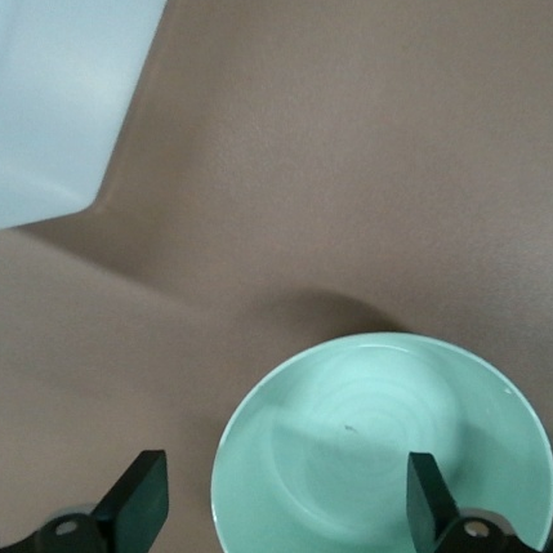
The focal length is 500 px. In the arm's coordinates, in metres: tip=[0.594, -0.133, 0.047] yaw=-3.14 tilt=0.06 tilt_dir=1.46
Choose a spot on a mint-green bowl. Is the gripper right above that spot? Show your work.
Mint-green bowl: at (311, 456)
Where the gripper would land: (293, 434)
Gap right in the image ≈ 0.008 m
Gap up in the image ≈ -0.010 m
Image right, in the arm's axes = (cos(yaw), sin(yaw)) = (cos(-3.14), sin(-3.14)) = (-1.000, -0.002)
Image up, in the arm's axes = (-sin(yaw), cos(yaw)) = (0.002, -1.000)
Move = gap right × image right + gap up × image up = 0.008 × (-1.000, -0.002) + (-0.010) × (0.002, -1.000) = (-0.008, 0.010) m
New position = tip + move = (0.594, -0.133) + (-0.008, 0.010) = (0.586, -0.123) m
Distance to move = √((-0.008)² + 0.010²) = 0.013 m
Lined up (within 0.02 m)? 0.013 < 0.02, so yes
